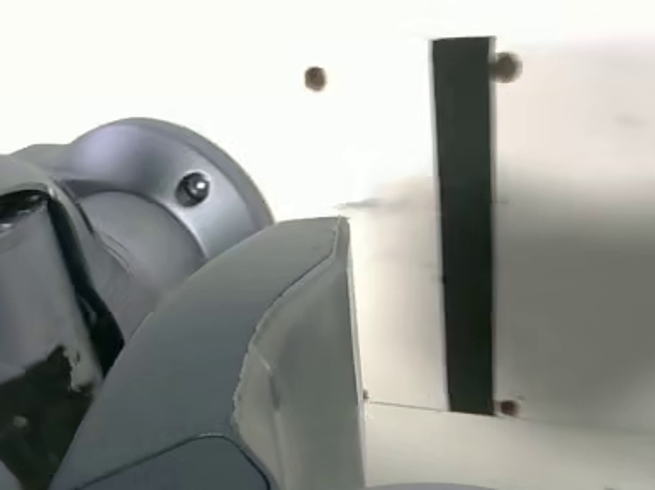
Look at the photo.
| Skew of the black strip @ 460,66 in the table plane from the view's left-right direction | 83° |
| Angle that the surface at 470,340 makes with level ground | 0° |
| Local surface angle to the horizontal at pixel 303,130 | 0° |
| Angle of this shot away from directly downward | 31° |
